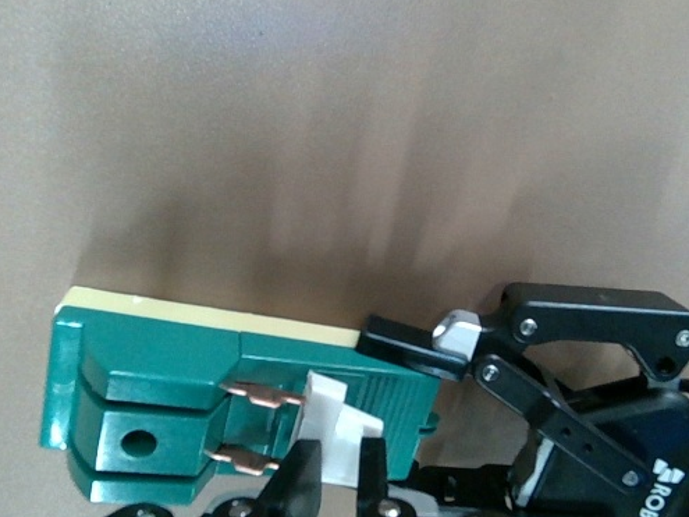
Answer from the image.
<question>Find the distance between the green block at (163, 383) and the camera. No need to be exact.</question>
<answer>14cm</answer>
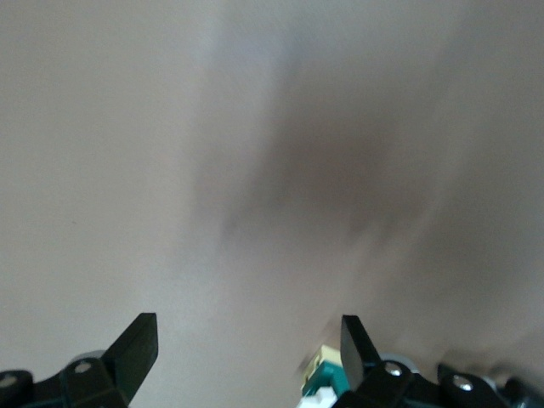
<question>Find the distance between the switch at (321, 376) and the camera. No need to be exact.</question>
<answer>27cm</answer>
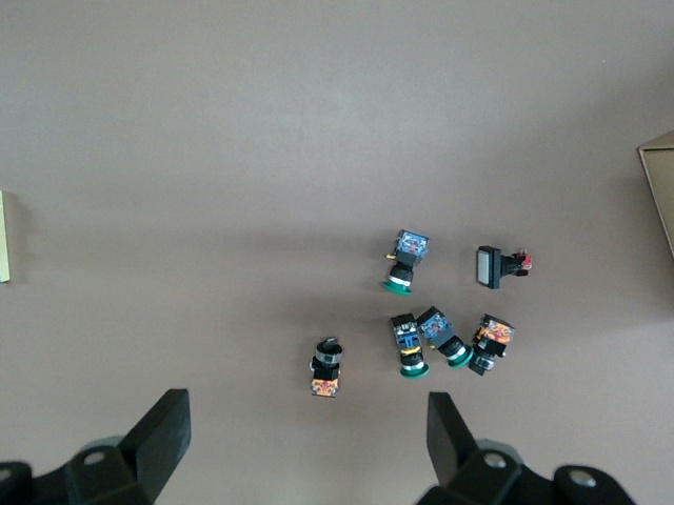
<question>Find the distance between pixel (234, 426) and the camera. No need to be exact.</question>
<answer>59cm</answer>
